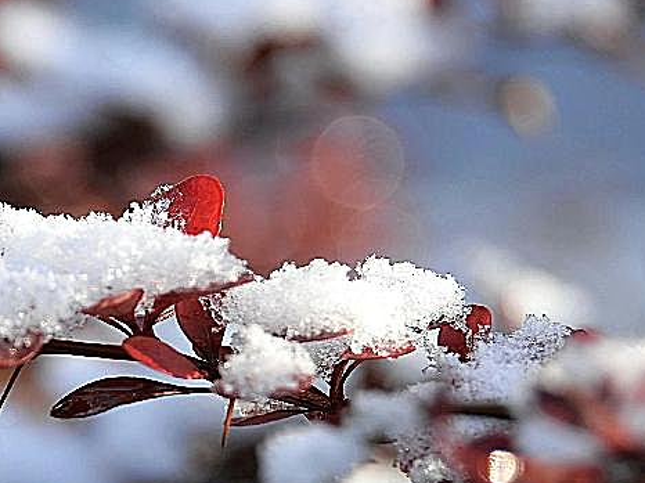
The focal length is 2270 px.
depth at the red leaf at x=114, y=395 - 27 centimeters.
real distance the spot at x=622, y=402 to the red leaf at x=114, y=395 - 6 centimeters.
the spot at x=597, y=424 distance from viewpoint - 24 centimeters.
the spot at x=622, y=402 depth estimate - 24 centimeters.
